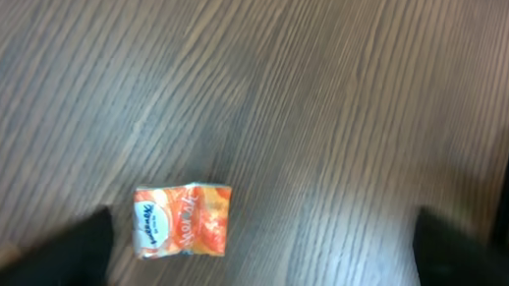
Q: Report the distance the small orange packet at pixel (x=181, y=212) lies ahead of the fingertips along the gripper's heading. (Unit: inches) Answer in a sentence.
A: To be level with the small orange packet at pixel (x=181, y=212), the gripper must still advance 4.3 in.
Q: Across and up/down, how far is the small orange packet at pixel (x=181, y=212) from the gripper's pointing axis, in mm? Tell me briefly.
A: The gripper should go 57 mm left and 102 mm down.
